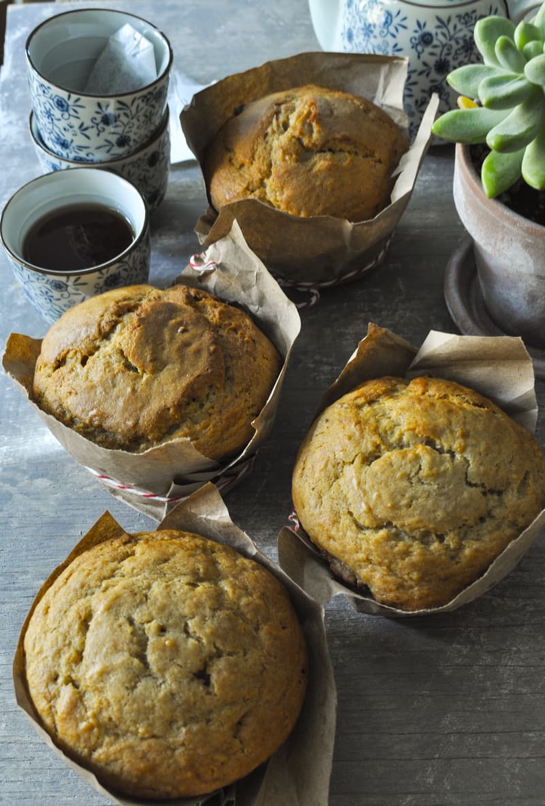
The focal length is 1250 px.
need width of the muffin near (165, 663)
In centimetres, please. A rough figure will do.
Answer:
Close to 10 cm.
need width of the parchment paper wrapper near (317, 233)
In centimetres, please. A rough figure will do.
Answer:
Close to 11 cm.
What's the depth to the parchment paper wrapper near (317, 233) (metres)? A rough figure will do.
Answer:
Approximately 0.55 m.
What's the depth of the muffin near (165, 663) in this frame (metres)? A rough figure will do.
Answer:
Approximately 0.45 m.
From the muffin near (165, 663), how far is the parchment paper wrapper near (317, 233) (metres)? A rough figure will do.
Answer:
Around 0.21 m.
